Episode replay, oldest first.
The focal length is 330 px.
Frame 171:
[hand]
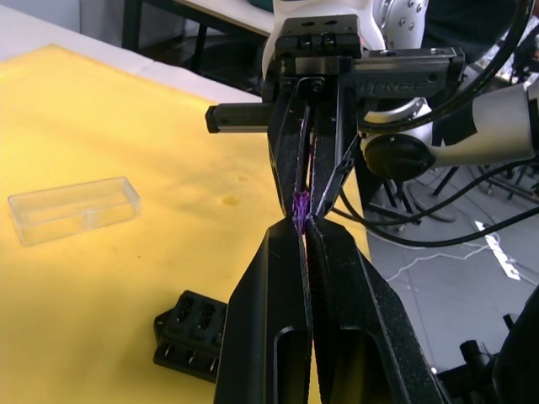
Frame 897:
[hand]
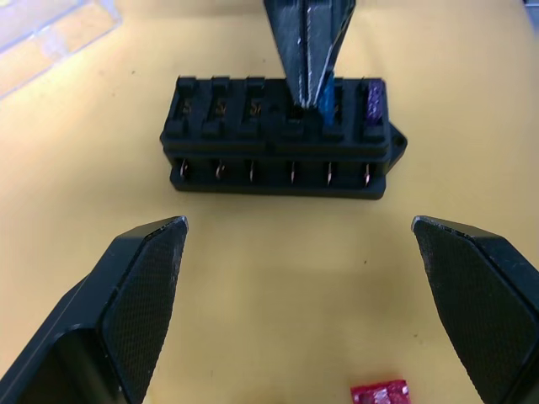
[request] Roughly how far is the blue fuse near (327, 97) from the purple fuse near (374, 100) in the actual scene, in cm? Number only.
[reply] 1.7
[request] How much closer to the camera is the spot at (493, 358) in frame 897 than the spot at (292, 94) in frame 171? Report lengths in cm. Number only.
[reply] 7.8
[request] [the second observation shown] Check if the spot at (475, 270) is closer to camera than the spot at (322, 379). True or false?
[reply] true
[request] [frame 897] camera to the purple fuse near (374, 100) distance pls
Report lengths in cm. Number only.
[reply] 12.5
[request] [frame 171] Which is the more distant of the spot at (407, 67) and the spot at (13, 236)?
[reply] spot at (13, 236)
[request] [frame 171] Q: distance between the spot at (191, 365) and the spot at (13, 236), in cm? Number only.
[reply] 16.7
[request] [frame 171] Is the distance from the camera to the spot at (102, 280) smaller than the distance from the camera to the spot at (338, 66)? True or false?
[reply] false
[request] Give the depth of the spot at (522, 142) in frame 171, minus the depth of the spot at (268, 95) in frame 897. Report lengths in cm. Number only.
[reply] 13.9
